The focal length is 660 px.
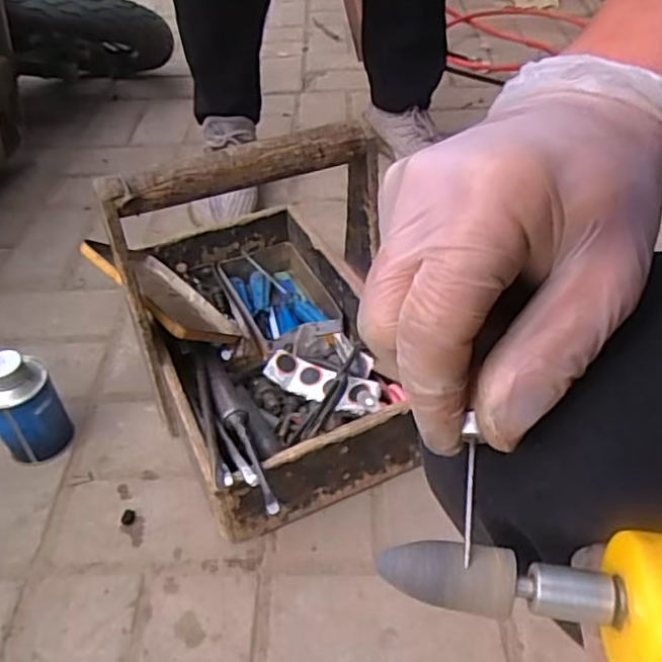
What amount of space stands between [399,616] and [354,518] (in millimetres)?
100

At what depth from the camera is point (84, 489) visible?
2.075 feet

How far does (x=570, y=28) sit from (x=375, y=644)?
54.29 inches

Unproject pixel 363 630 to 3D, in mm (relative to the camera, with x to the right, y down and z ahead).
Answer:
(27, 242, 531)

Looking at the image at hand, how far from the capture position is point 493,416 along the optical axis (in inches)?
7.10

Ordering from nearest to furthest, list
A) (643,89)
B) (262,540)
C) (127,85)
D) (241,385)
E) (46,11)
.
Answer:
(643,89) < (262,540) < (241,385) < (46,11) < (127,85)

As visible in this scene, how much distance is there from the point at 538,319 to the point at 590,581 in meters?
0.074

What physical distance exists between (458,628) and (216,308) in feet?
1.289

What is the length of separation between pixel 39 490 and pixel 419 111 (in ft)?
2.421

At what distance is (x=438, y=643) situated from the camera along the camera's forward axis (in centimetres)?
51.9

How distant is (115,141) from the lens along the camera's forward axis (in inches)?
44.75

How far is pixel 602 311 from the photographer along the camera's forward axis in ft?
0.597

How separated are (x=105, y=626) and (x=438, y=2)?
87.2 centimetres

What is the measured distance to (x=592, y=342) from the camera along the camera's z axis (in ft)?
0.598

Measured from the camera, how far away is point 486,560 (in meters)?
0.181

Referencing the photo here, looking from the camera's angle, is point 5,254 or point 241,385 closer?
point 241,385

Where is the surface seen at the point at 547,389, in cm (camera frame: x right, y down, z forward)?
(6.0, 1.6, 18.2)

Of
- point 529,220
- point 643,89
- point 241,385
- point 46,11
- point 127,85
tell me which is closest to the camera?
point 529,220

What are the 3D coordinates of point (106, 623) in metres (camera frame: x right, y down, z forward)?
(-0.184, 0.240, 0.538)

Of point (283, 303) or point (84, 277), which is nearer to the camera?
point (283, 303)

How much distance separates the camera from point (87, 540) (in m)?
0.594

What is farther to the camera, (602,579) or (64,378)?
(64,378)

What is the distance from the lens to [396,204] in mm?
193
